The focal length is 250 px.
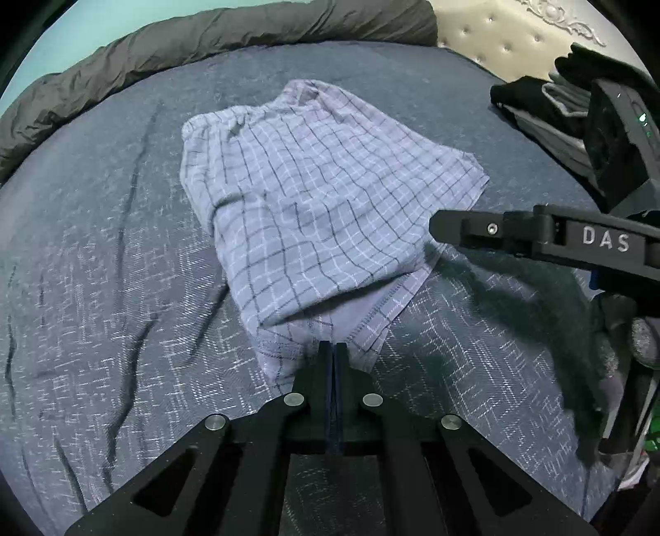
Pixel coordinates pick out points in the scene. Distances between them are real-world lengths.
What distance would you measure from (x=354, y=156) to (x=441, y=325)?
151mm

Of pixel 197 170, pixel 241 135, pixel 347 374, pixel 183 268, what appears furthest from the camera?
pixel 241 135

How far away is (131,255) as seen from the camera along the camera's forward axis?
141 millimetres

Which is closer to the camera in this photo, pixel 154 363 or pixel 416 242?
pixel 154 363

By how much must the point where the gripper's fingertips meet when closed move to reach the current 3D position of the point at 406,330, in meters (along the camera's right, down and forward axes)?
(0.043, -0.006, 0.006)

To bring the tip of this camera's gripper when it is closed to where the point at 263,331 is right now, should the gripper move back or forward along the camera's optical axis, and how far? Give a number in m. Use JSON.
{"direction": "back", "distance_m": 0.023}

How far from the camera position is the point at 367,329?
133 mm

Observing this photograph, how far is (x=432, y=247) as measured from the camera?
16.3cm

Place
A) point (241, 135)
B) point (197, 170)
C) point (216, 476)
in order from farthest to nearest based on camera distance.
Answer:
point (241, 135) > point (197, 170) > point (216, 476)

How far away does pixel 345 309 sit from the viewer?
0.134 m

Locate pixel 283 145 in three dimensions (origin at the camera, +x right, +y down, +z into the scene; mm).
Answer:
(-39, -112, 189)

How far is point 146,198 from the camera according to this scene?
0.550 feet

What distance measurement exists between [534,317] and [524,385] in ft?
0.178

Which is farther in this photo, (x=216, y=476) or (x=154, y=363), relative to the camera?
(x=154, y=363)

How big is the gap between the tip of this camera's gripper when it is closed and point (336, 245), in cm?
5.8

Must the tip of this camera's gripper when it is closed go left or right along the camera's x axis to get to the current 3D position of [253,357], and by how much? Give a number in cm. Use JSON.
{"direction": "left", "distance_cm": 4.0}

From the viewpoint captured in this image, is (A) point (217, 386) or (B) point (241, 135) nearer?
(A) point (217, 386)

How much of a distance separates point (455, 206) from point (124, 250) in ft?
0.866

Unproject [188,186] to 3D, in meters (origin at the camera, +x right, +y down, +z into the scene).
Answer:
(-0.105, -0.069, 0.158)

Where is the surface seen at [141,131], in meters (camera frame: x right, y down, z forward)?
(-0.262, -0.205, 0.232)

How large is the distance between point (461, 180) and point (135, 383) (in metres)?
0.298

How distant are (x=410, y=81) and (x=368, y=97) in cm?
19.5

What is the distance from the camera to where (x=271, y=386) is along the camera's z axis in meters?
0.117

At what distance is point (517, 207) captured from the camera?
202 mm

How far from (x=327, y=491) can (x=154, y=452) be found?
0.095m

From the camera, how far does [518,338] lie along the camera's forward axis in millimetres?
134

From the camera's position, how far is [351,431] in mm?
64
